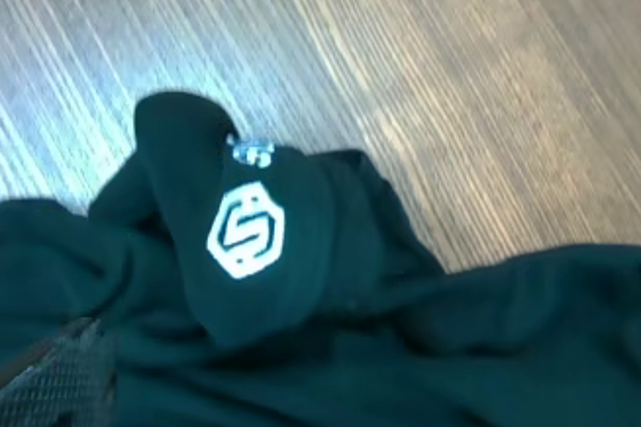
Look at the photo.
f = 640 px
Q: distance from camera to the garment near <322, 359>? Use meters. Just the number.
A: 0.221
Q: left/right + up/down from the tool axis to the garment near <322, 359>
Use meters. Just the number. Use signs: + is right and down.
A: -0.028, +0.097
